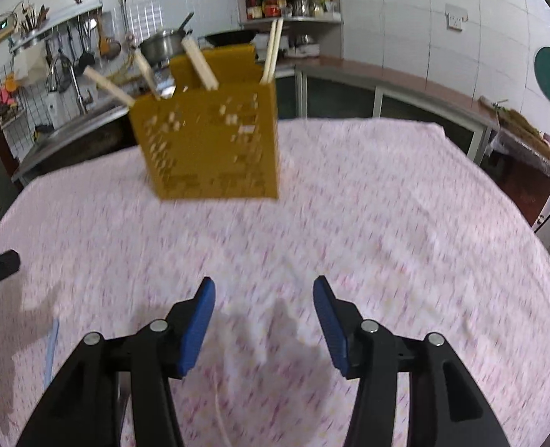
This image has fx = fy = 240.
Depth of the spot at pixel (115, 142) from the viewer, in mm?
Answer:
Around 842 mm.
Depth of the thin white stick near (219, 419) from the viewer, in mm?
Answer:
Around 114 mm.
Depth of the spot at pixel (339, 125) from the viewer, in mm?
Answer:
Around 412 mm.
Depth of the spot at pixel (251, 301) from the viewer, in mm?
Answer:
Around 181 mm.
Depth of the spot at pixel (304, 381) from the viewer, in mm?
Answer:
Around 134 mm.
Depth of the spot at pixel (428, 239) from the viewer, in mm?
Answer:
Around 210 mm.
